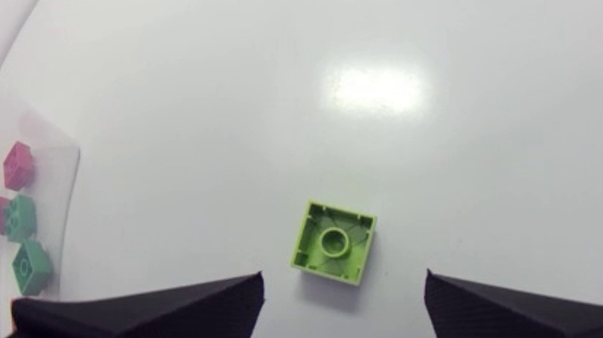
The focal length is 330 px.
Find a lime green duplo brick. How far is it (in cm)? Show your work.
Position in the image: (335, 235)
Opposite edges: (325, 275), (342, 211)
Apparent size = √((342 − 325)² + (275 − 211)²) = 66 px
Physical size ≈ 3.2 cm
Depth = focal length × physical size / apparent size = 330 × 3.2 / 66 = 16.0 cm
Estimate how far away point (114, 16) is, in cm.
23.7
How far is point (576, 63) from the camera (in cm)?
17.8
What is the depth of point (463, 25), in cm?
19.1
